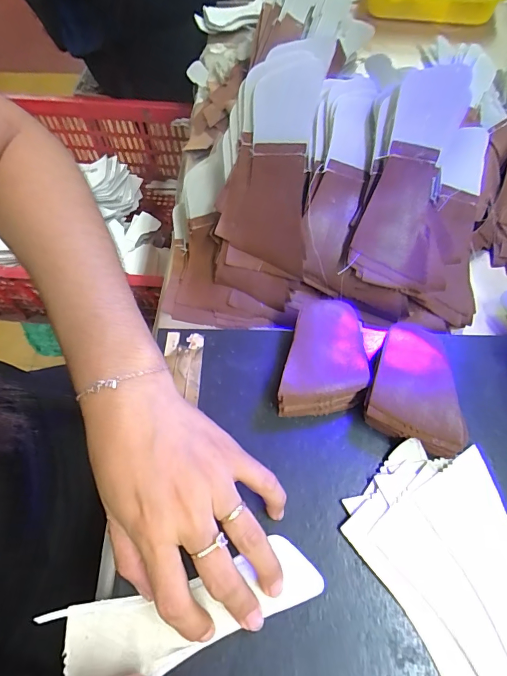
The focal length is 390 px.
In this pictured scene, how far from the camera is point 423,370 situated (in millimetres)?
267

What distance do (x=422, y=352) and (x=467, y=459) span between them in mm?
78

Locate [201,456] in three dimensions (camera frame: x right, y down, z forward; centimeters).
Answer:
(-3.0, 6.8, 22.1)

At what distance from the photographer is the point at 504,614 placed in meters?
0.221

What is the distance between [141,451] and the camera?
20.8 centimetres

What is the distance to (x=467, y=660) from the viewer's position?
214 mm

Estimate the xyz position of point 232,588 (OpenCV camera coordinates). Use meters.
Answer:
(-0.011, 0.130, 0.200)

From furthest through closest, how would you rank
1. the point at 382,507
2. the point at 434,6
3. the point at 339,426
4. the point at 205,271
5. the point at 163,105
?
the point at 163,105, the point at 434,6, the point at 205,271, the point at 339,426, the point at 382,507

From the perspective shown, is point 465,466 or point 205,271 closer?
point 465,466

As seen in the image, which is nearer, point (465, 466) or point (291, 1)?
point (465, 466)

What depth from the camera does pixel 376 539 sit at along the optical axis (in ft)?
0.789

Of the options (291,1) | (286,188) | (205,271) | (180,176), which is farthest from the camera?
(180,176)

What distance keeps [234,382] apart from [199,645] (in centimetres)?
16.1

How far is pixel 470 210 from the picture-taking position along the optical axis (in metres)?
0.322

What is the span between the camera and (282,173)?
30.3 centimetres

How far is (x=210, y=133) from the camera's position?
0.430m

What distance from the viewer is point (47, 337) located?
30.75 inches

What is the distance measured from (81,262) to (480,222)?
0.337 m

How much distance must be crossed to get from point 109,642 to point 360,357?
23.4 cm

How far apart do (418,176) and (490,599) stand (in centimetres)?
28.4

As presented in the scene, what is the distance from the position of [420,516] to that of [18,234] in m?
0.314

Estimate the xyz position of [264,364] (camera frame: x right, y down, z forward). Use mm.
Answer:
(8, 20, 301)

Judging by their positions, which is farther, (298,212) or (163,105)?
(163,105)
